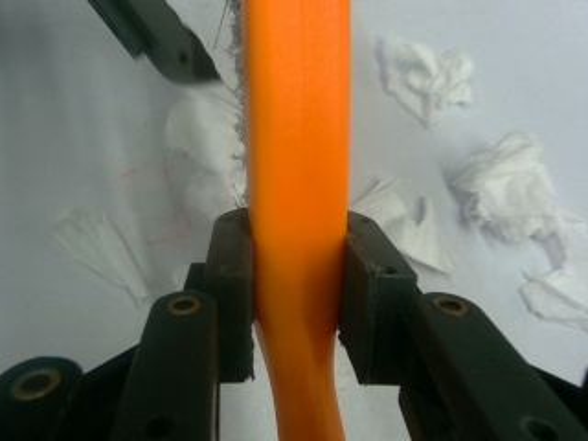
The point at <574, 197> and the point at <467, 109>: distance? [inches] 3.1in
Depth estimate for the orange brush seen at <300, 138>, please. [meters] 0.084m
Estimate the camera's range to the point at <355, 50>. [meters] 0.268m
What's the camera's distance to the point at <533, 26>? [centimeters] 30.0cm
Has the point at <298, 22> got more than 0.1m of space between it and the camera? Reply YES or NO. NO
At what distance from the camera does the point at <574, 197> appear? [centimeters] 24.9cm
